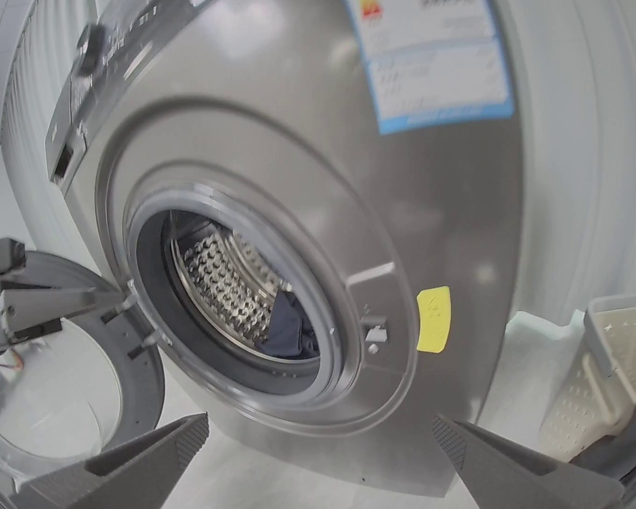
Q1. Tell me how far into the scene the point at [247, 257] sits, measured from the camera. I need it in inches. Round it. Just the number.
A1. 24

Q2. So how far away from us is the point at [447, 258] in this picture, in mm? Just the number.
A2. 137

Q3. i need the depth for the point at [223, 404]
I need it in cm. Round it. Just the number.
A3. 40

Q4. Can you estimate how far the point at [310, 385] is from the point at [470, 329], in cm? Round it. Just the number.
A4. 19

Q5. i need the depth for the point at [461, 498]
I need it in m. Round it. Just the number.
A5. 0.29

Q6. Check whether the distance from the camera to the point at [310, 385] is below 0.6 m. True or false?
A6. true

